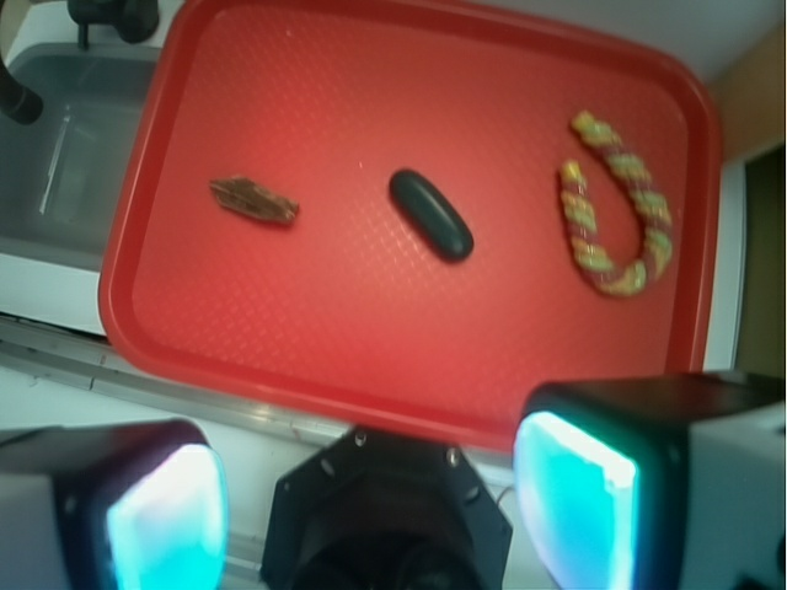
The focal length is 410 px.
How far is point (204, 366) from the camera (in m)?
0.267
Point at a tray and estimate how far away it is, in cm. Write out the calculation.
Pixel: (332, 314)
Endpoints: (131, 155), (710, 275)
Size in the image = sqrt((710 - 131)^2 + (275 - 155)^2) = 591 px
True size ≈ 41.2 cm
Distance = focal length * true size / size in the image = 410 * 41.2 / 591 = 28.6 cm
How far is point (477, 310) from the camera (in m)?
0.275
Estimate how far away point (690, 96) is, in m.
0.280
